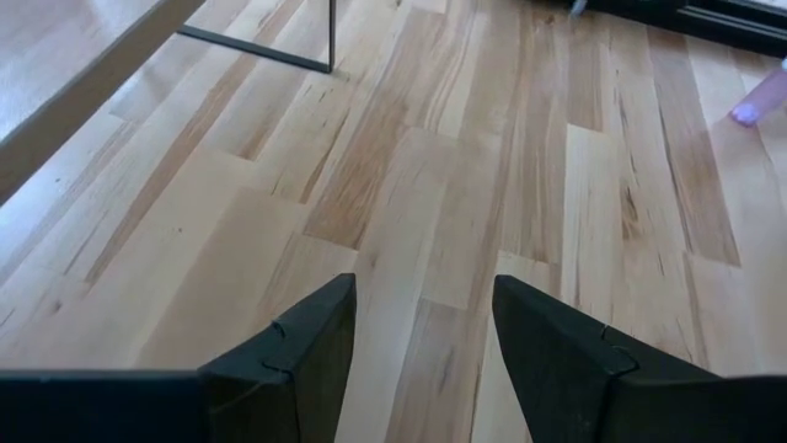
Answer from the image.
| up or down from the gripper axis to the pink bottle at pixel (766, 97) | up |
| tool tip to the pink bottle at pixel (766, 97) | 16.6 in |
